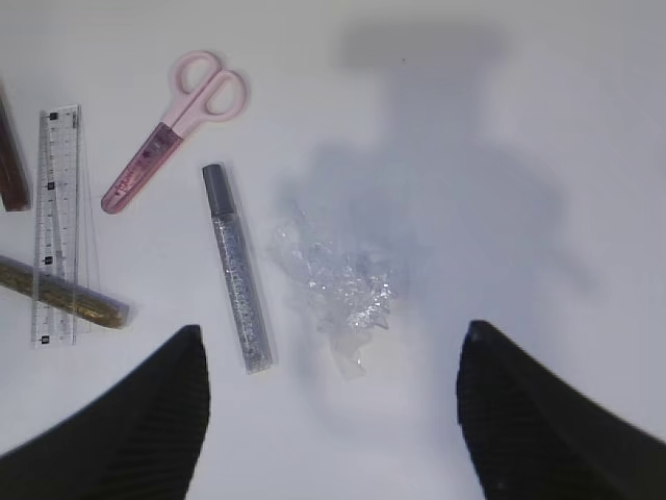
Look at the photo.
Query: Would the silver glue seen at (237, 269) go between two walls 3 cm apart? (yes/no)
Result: yes
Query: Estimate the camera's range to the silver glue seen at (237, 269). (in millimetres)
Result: Estimated at 311 mm.
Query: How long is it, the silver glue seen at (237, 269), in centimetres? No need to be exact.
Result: I make the silver glue seen at (237, 269) about 13 cm.
